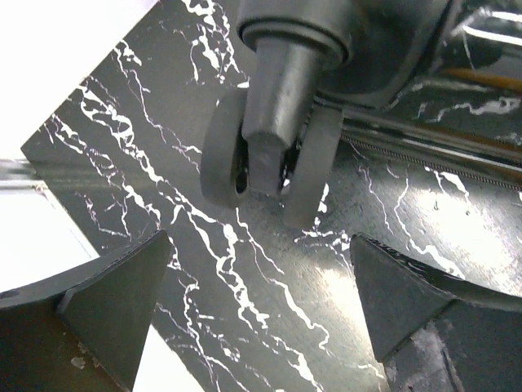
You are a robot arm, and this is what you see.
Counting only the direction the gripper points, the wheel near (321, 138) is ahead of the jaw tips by 1 inch.
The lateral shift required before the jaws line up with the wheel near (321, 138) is 1 inch right.
